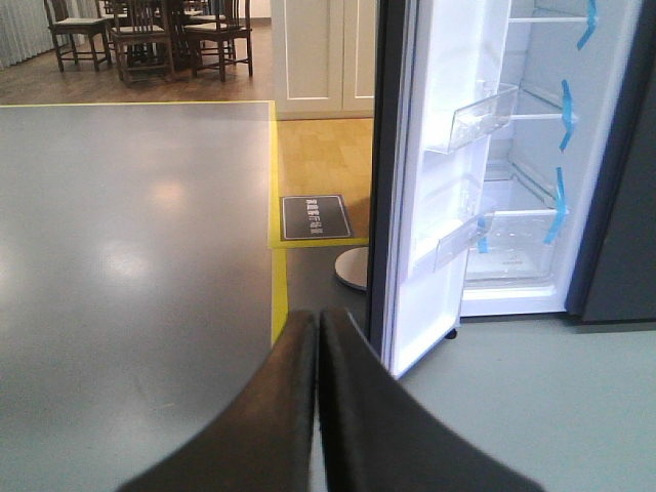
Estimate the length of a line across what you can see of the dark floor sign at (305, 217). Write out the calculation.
Physical span: about 28.7 cm
Edge pixels: (282, 218), (347, 216)
Apparent span = sqrt((347 - 282)^2 + (218 - 216)^2) = 65 px
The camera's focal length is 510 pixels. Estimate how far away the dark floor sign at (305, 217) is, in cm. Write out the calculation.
Distance = focal length * physical span / apparent span = 510 * 28.7 / 65 = 225.2 cm
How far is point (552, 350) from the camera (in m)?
1.462
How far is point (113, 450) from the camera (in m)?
1.186
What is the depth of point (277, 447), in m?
0.066
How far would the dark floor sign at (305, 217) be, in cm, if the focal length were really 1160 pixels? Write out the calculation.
Distance = focal length * physical span / apparent span = 1160 * 28.7 / 65 = 512.2 cm
